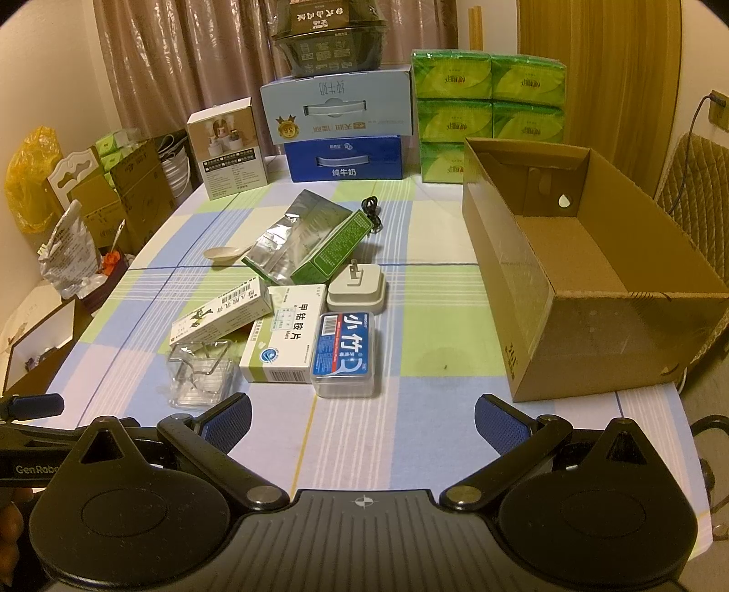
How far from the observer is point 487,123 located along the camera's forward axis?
0.493 metres

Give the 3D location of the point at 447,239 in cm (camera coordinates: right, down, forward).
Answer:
(12.0, -11.0, 47.1)

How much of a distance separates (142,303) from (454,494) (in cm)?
53.0

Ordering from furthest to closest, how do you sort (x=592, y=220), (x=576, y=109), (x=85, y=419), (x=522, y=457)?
(x=576, y=109)
(x=592, y=220)
(x=85, y=419)
(x=522, y=457)

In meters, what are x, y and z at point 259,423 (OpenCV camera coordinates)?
(-0.096, 0.100, 0.296)

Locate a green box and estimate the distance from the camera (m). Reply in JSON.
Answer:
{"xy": [336, 247], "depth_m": 0.397}

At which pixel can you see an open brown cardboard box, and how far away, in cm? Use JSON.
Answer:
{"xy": [592, 282], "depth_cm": 38.1}

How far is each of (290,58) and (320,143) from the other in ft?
0.604

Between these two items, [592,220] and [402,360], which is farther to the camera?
[592,220]

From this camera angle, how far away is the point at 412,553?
4.3 cm

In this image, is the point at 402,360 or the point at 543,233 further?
the point at 543,233

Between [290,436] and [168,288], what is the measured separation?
332 millimetres

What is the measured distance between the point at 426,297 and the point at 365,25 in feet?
1.541

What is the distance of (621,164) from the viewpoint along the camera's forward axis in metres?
0.666

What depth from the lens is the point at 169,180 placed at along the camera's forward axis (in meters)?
1.348

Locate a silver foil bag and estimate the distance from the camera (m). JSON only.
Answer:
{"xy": [292, 241], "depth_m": 0.429}

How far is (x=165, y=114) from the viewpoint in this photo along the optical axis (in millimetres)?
1405

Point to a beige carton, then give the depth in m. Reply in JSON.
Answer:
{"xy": [228, 151], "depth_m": 0.590}

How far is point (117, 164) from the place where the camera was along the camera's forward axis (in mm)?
930

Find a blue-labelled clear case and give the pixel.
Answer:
(346, 350)

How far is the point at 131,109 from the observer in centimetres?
135.5

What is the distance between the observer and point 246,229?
0.549 m

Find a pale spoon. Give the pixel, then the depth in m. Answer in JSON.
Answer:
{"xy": [226, 252], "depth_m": 0.487}
